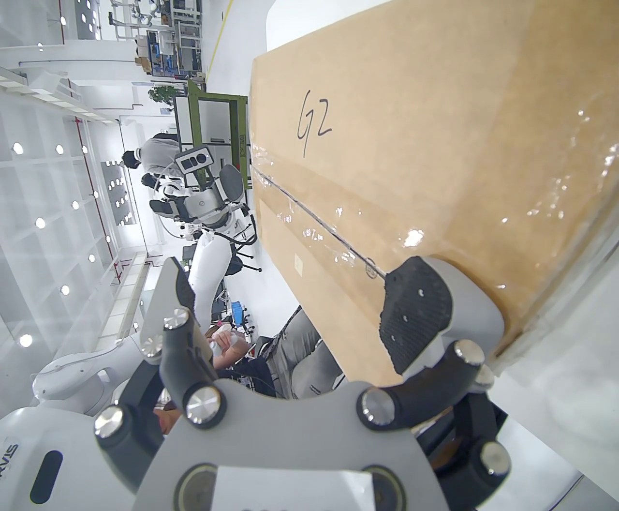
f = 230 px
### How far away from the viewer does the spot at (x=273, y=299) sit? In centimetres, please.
Its depth is about 289.1 cm.

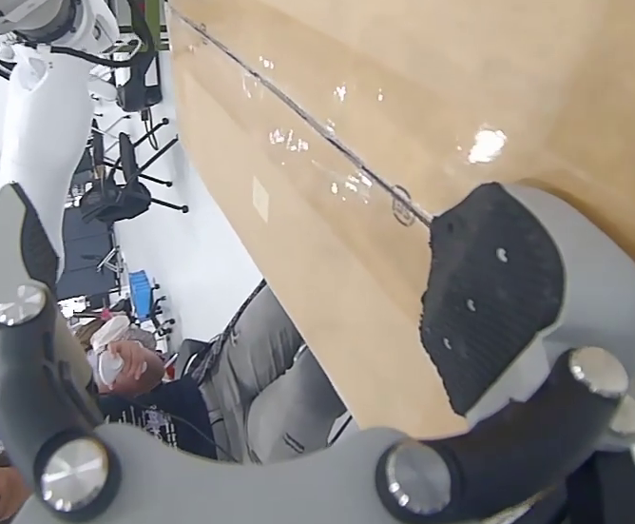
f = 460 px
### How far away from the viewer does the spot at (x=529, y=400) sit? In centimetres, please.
Its depth is about 7.1 cm.

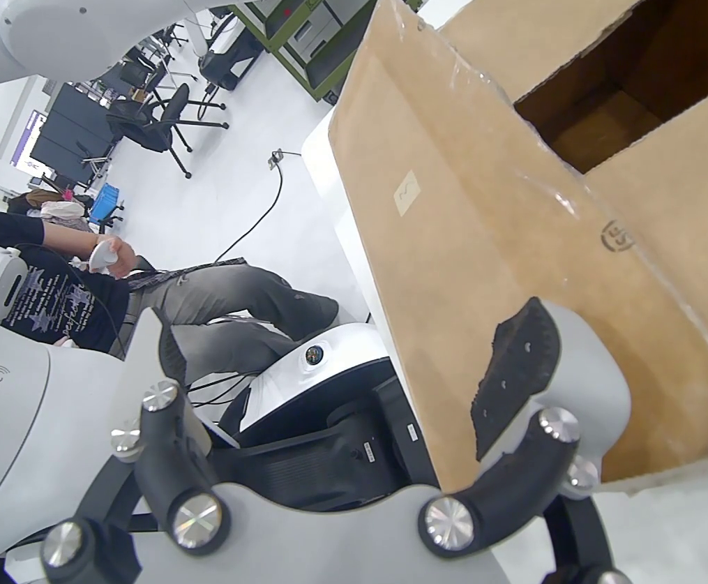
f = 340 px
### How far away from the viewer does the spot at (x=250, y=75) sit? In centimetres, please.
Its depth is about 272.5 cm.

